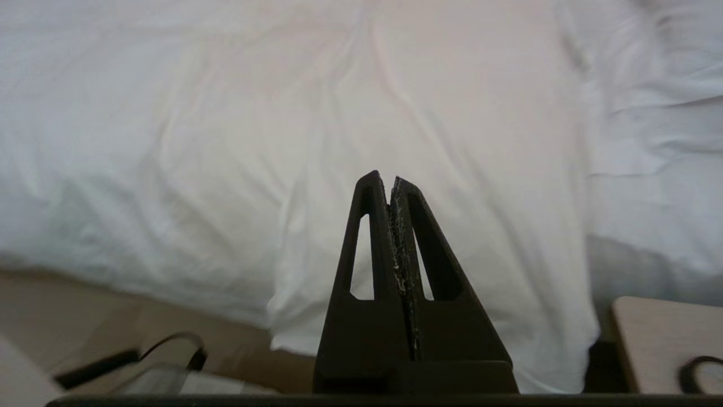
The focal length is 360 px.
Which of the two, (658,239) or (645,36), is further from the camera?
(645,36)

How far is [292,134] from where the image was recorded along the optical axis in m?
0.50

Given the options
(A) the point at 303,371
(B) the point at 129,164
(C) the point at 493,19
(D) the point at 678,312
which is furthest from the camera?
(A) the point at 303,371

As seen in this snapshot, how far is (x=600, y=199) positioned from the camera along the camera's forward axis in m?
0.45

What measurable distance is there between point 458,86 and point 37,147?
2.021ft

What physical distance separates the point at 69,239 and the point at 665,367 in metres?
0.79

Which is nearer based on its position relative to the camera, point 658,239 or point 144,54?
point 658,239

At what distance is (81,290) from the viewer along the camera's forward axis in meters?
1.04

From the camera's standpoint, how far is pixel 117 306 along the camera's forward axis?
99.8 cm

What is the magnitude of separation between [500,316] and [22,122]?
74.5 cm

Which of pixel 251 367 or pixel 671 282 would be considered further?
pixel 251 367

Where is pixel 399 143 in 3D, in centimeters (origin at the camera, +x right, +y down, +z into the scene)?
(4.2, -7.3, 43.3)

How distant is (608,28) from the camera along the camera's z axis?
23.85 inches

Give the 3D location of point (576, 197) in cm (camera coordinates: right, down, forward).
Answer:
(23.1, -0.9, 39.5)

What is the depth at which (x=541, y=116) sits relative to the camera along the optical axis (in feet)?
1.44

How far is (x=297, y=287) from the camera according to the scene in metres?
0.44

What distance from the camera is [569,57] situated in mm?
526

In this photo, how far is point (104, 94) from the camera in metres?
0.60

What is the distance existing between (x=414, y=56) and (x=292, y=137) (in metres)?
0.22

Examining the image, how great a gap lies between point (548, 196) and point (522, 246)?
60 millimetres

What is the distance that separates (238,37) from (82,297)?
2.810ft

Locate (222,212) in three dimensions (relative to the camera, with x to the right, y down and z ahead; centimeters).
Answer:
(-19.0, 1.0, 49.1)

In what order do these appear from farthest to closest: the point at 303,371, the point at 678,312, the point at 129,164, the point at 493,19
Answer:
the point at 303,371 > the point at 493,19 > the point at 129,164 > the point at 678,312
